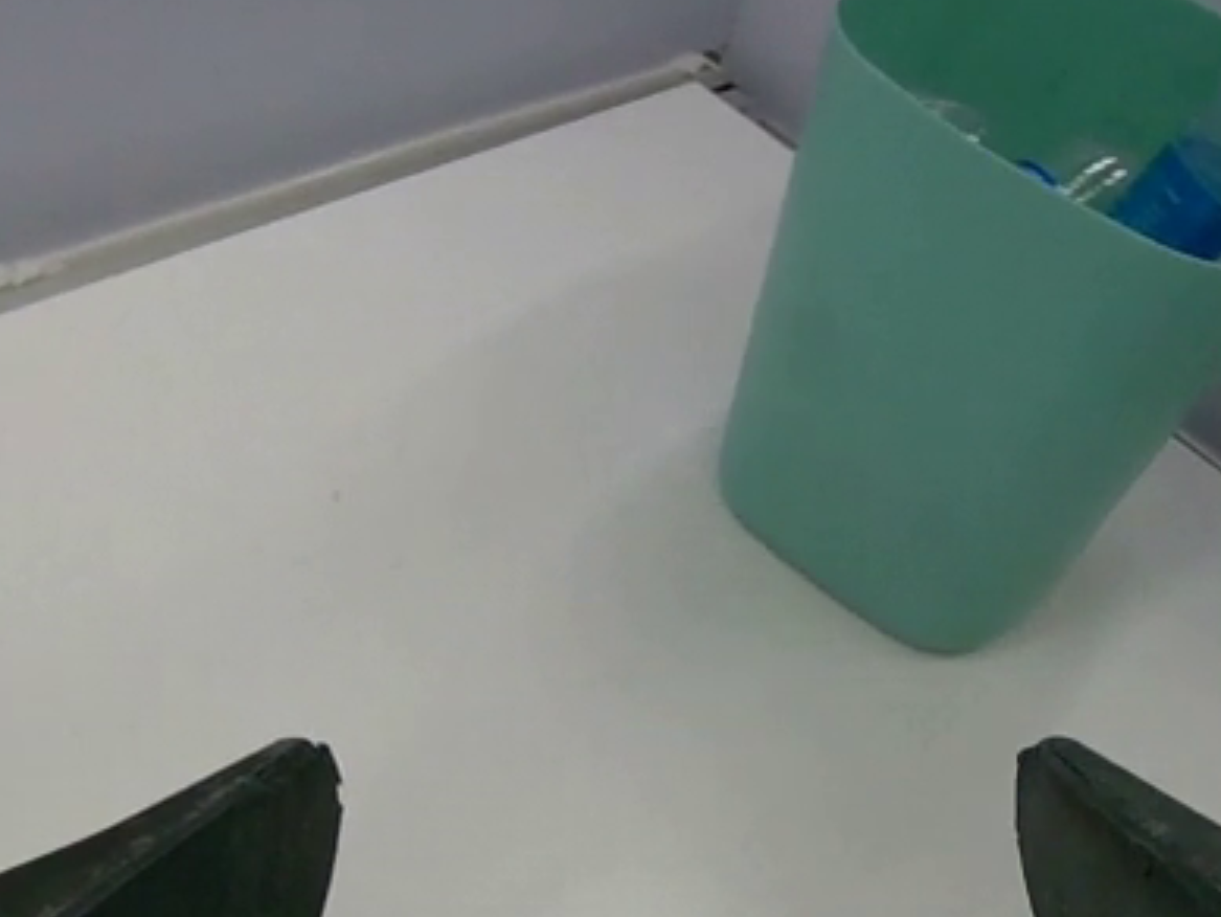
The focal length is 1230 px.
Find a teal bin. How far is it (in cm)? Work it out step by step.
Position in the image: (977, 353)
Endpoints: (807, 129), (1176, 422)
Size in the image = sqrt((1176 - 807)**2 + (422 - 129)**2) = 471 px
Actual size ~ 18.9 cm
Depth = focal length * actual size / size in the image = 1230 * 18.9 / 471 = 49.4 cm
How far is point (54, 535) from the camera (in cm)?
54.3
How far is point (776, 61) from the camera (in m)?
0.935
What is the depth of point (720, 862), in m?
0.523
